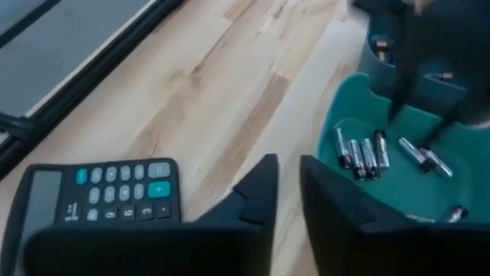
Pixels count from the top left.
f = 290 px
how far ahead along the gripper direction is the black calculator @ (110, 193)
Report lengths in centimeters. Approximately 15.2cm.
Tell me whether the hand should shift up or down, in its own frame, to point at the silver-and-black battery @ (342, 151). Down.
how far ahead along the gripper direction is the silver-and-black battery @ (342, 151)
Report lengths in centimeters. Approximately 21.0cm.
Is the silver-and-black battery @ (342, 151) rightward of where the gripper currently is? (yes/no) Yes.
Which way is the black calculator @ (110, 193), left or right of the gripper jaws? Left.
